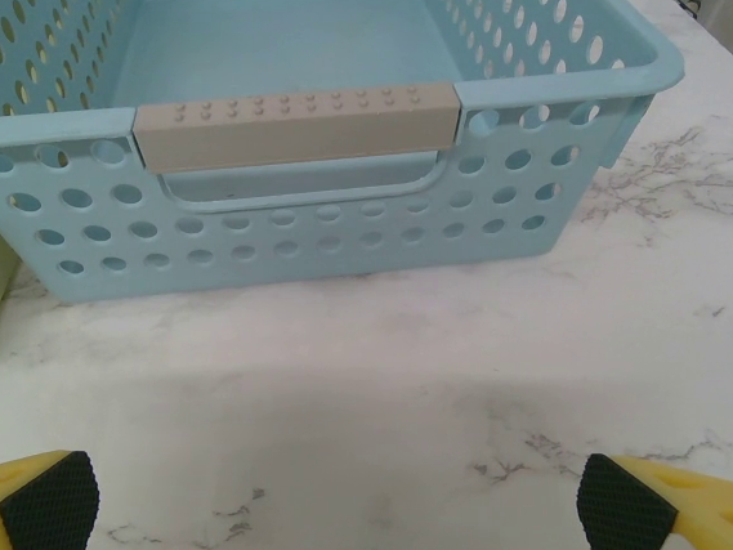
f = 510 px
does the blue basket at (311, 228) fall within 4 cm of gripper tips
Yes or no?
no
